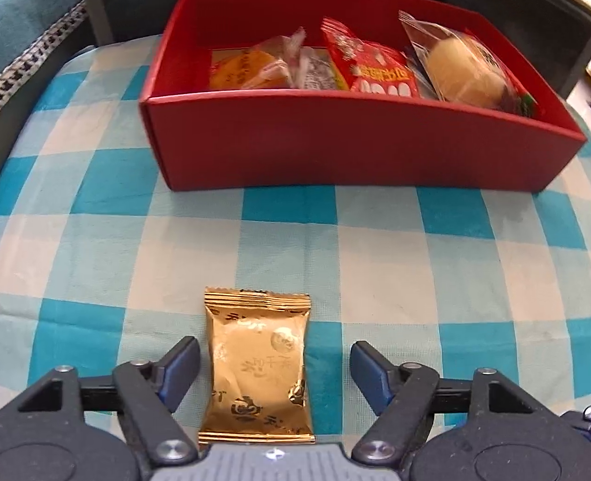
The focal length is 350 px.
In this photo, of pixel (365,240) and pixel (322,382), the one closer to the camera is pixel (322,382).
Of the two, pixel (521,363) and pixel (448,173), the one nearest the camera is pixel (521,363).
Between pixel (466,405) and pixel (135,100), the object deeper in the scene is pixel (135,100).
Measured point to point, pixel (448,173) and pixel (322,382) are 14.8 centimeters apart.
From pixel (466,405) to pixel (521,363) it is 11.7 centimeters.
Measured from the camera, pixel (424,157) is 19.1 centimeters away.
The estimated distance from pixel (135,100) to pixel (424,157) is 21.6 centimeters.
